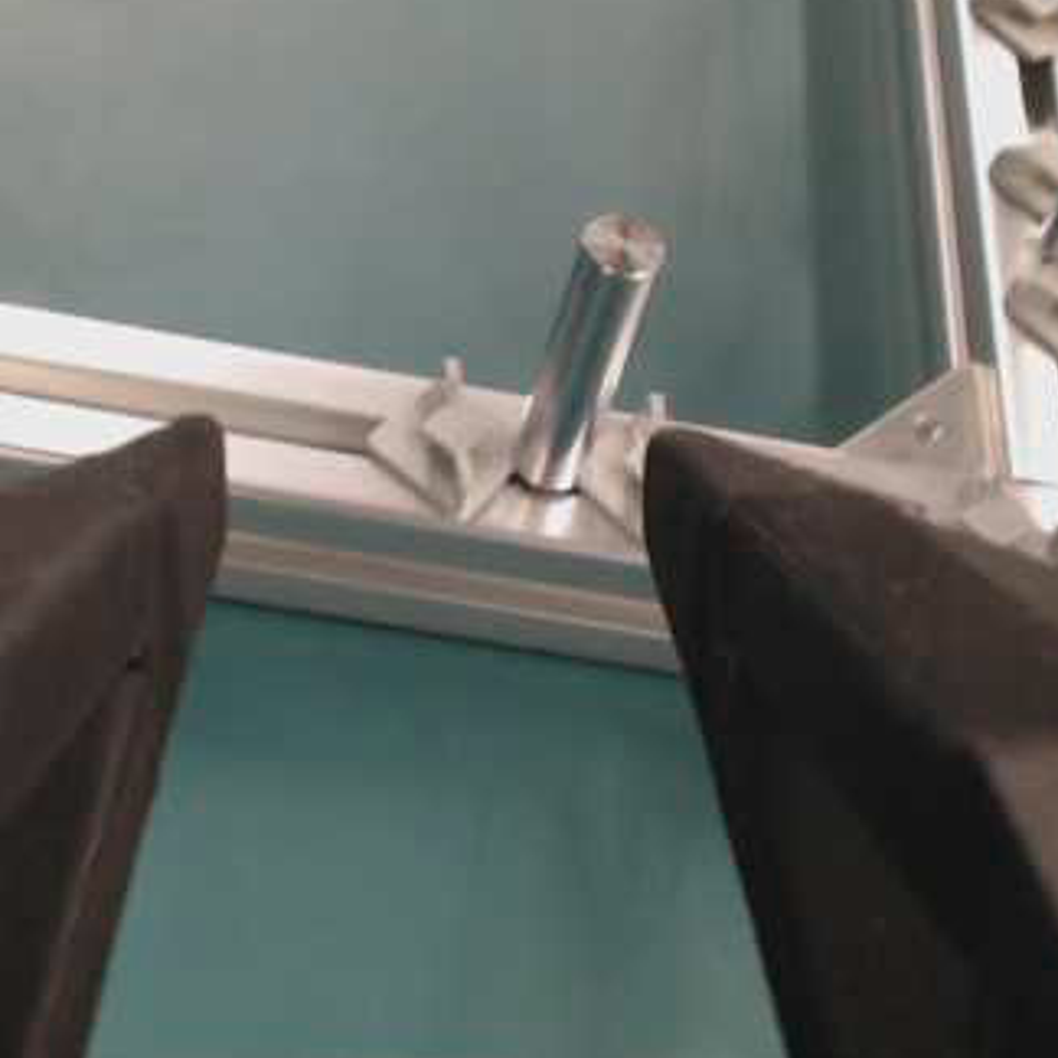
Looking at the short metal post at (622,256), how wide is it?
0.5 in

